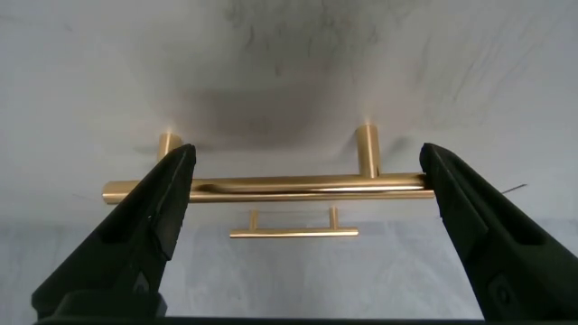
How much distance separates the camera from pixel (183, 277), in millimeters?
The camera is 520 mm from pixel (183, 277).

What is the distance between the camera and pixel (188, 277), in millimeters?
It's about 520 mm away.

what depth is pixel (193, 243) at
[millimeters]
Roughly 534 mm from the viewpoint.

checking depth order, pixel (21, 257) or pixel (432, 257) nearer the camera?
Pixel (432, 257), by the look of it.

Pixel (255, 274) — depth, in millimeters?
About 509 mm.

